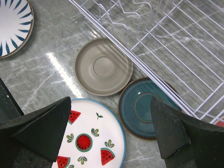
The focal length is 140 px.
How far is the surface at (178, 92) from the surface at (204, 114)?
7.4 cm

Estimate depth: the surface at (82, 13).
36.6 cm

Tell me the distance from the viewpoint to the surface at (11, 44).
36.8 cm

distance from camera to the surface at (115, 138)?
31.1 cm

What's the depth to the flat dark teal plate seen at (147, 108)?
31.7 cm

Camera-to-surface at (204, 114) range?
30.5 cm

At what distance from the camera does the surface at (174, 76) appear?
32.3 cm

